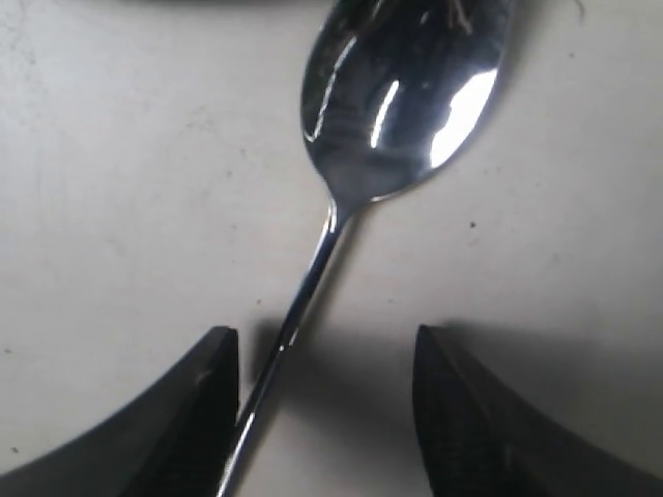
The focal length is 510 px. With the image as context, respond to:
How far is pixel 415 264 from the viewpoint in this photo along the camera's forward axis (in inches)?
4.80

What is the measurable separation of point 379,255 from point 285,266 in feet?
0.076

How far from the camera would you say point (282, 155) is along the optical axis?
11.9 centimetres

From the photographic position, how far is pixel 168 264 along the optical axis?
0.126 m

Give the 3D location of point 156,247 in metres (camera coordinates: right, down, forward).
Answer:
(-0.042, 0.006, 0.125)

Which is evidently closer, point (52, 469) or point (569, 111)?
point (52, 469)

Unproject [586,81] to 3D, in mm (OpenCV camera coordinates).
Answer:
(55, -31, 111)

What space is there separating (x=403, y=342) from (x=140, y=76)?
8.9 cm

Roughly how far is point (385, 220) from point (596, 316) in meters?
0.054

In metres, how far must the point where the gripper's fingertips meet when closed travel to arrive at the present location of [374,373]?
0.015

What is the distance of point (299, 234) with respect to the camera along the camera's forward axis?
123 mm

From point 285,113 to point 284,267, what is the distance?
37mm

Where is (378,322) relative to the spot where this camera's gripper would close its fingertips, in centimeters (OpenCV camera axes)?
(1.2, -0.8, 0.5)

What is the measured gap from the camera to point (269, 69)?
0.116 metres

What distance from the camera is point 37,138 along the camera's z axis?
122 mm

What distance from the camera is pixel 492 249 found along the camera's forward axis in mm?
120

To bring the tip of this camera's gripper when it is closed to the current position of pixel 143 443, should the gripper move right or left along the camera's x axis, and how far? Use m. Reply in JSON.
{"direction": "left", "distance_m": 0.025}

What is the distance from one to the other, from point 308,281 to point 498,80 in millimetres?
62

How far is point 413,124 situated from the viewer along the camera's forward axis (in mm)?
110

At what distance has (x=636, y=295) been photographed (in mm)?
119

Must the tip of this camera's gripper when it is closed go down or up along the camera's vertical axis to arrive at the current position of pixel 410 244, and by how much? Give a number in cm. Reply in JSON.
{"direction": "up", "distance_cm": 2.7}

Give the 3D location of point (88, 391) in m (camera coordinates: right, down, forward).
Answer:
(-0.063, 0.044, 0.134)

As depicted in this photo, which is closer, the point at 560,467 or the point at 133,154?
the point at 560,467

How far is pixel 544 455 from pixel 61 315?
0.377 feet
